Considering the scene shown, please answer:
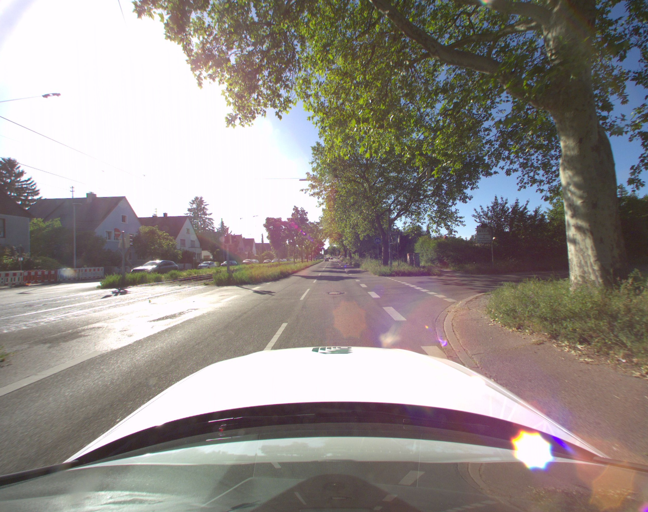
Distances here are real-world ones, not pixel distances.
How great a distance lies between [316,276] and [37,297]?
47.3ft

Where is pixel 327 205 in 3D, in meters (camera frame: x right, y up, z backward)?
(-0.05, 3.43, -17.06)

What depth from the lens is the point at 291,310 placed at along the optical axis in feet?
22.6

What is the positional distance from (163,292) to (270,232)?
12818 mm

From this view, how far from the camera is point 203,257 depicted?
62113 mm

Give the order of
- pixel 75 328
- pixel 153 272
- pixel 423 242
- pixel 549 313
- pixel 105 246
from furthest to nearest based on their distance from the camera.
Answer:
pixel 105 246
pixel 423 242
pixel 153 272
pixel 75 328
pixel 549 313

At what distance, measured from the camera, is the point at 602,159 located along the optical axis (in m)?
4.08

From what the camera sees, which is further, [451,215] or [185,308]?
[451,215]

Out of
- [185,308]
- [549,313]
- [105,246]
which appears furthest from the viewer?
[105,246]

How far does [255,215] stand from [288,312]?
17.4 meters

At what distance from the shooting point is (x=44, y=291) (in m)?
12.8

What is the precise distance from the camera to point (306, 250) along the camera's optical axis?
5420cm

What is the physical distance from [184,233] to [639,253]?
2473 inches

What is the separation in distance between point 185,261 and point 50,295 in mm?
32717

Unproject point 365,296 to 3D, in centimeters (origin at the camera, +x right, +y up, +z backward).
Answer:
(136, -152, -891)

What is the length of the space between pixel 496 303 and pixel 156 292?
41.8 feet

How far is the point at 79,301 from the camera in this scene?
8986 mm

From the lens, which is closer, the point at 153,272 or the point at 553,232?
the point at 553,232

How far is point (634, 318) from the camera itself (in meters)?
3.21

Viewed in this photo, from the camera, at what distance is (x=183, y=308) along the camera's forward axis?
7.34 m

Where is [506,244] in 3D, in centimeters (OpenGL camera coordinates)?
(1298, 74, -1768)

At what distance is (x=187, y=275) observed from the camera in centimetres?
2257

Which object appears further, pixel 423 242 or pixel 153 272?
pixel 423 242
